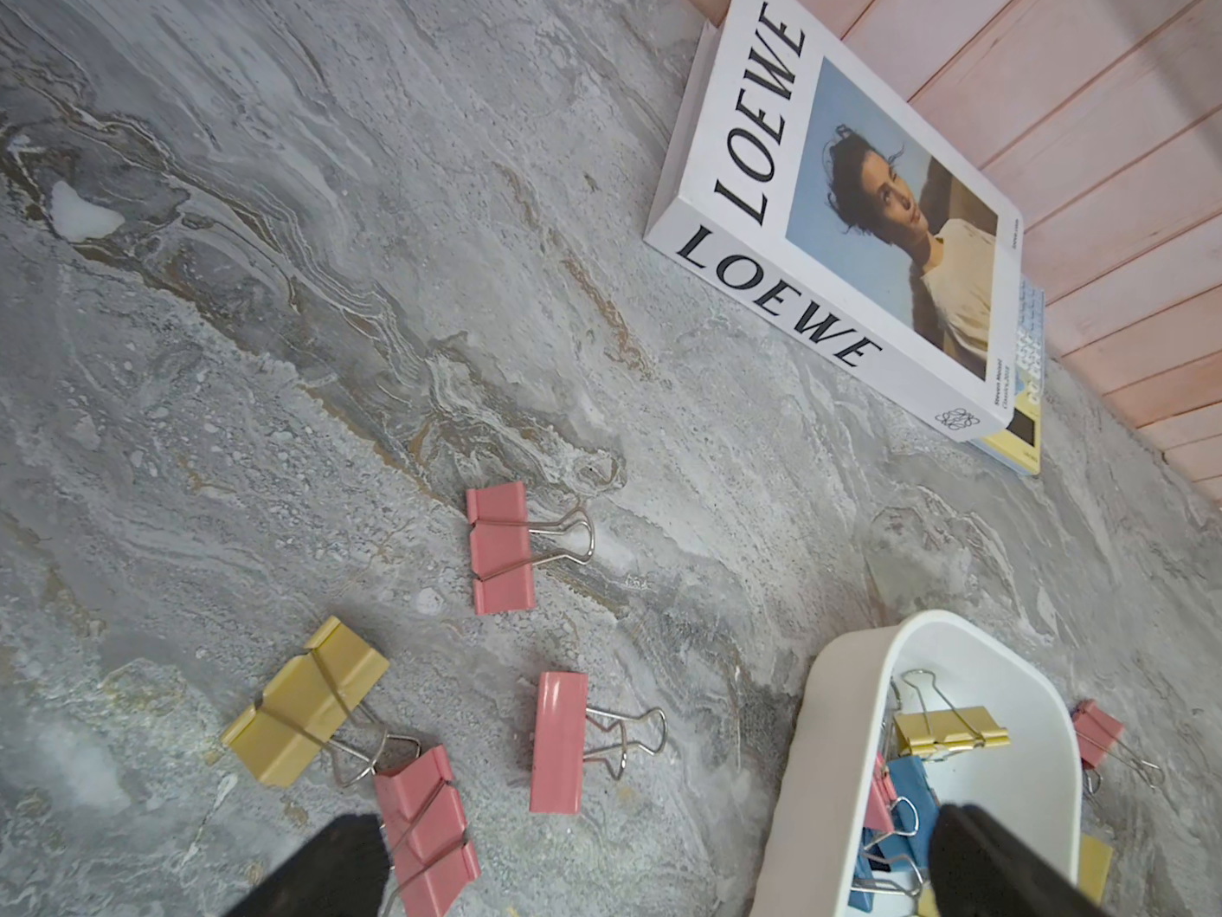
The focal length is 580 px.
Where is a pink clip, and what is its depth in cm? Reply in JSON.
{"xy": [421, 803], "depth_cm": 21.3}
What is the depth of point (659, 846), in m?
0.267
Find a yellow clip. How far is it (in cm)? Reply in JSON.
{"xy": [276, 752], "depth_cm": 19.3}
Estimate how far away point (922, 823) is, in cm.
31.2
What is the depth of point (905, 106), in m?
0.387
